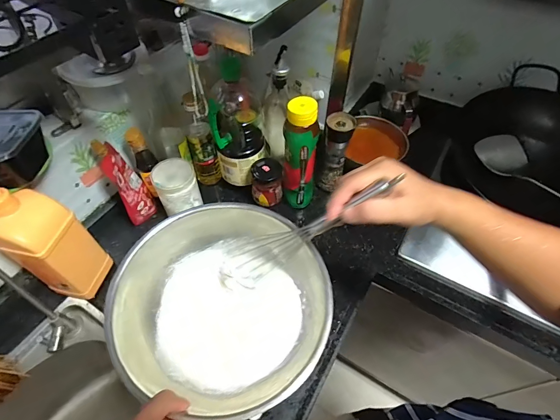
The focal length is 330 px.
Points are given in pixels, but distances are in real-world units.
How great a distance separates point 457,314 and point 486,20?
2.218 ft

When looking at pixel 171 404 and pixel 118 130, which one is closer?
pixel 171 404

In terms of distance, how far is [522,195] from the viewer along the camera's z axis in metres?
0.65

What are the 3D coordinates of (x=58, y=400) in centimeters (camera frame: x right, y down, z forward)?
(-53.9, 46.4, 78.5)

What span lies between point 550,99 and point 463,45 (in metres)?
0.24

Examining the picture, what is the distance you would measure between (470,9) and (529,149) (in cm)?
34.7

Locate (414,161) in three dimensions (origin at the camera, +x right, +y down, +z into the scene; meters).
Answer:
(0.359, -0.129, 0.888)

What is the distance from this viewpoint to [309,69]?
0.74m

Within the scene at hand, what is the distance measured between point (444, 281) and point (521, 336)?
14.3 cm

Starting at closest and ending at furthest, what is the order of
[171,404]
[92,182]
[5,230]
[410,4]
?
1. [171,404]
2. [5,230]
3. [92,182]
4. [410,4]

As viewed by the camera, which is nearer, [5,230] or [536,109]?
[5,230]

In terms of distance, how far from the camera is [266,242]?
0.50m

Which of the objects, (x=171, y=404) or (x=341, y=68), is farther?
(x=341, y=68)

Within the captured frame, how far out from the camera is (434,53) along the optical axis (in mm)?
836

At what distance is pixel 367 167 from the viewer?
342 mm

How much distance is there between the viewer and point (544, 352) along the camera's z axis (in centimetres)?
56.0

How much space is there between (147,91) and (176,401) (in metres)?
0.50

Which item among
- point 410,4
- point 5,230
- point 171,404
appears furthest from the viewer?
point 410,4

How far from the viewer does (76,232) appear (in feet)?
1.75

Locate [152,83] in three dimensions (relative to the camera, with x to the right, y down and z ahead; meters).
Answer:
(-0.231, -0.229, 0.587)

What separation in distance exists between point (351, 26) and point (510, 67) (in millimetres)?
474

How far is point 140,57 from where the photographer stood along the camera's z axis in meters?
0.58

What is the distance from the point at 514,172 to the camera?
72.3 centimetres
